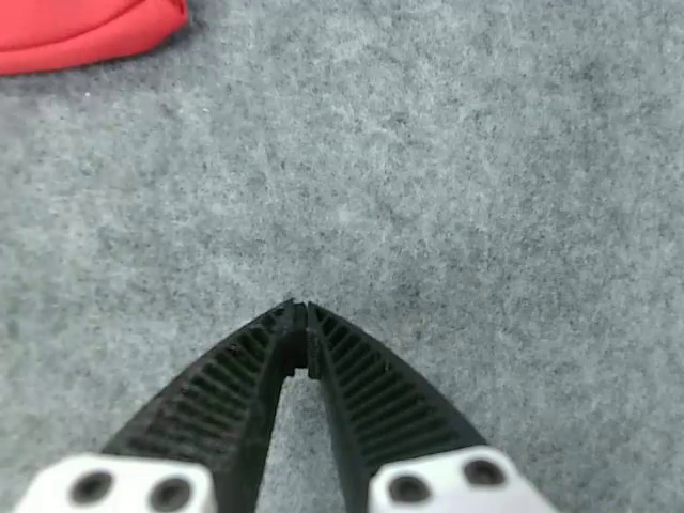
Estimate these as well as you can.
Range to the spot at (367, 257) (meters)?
0.154 meters
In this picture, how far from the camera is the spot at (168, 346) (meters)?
0.146 meters
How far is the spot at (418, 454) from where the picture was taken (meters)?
0.084 meters
